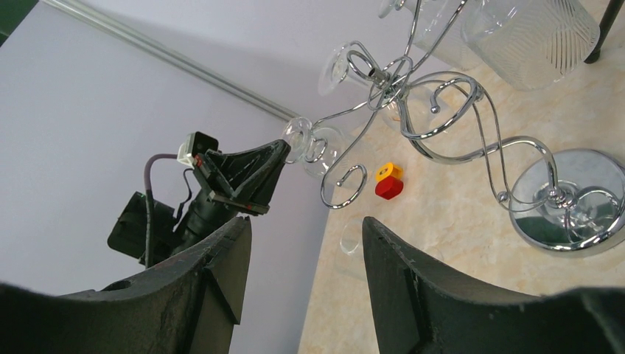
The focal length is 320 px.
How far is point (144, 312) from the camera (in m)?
0.056
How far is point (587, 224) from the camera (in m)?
0.376
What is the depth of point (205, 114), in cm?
94.2
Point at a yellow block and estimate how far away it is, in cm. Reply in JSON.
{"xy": [389, 169], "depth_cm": 75.1}
